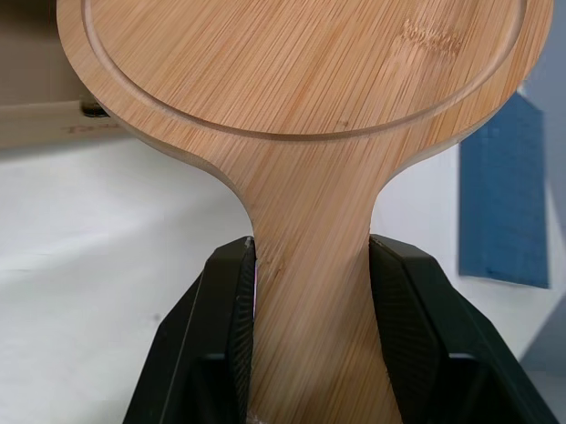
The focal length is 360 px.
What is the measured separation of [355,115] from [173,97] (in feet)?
0.193

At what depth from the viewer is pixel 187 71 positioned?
0.119 m

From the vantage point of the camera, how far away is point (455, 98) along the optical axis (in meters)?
0.114

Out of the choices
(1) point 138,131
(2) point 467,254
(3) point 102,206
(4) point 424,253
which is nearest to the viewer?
(4) point 424,253

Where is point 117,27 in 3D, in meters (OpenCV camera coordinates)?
(-0.060, -0.066, 0.127)

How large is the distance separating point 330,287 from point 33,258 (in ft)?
0.490

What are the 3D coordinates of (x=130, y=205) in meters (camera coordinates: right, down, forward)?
(-0.082, -0.004, 0.192)

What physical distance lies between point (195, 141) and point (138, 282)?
0.111m

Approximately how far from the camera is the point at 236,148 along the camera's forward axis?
0.355 feet

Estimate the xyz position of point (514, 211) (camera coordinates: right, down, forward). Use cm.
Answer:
(25.1, 0.0, 38.2)

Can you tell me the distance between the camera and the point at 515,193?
0.385 m

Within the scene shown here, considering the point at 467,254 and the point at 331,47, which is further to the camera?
the point at 467,254

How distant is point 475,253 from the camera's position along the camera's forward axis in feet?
1.156

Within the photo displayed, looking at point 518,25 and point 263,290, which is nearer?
point 263,290

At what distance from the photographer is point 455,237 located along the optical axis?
36.2 cm

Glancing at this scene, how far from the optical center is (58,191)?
17.5cm

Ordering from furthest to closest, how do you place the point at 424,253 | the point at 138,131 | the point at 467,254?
1. the point at 467,254
2. the point at 138,131
3. the point at 424,253

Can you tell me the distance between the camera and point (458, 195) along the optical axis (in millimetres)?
369

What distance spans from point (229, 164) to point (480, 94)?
85 millimetres

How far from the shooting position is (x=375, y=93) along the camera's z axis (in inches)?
4.50

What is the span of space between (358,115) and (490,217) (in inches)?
12.25

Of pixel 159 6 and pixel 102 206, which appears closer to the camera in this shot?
pixel 159 6

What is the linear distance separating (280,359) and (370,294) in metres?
0.028
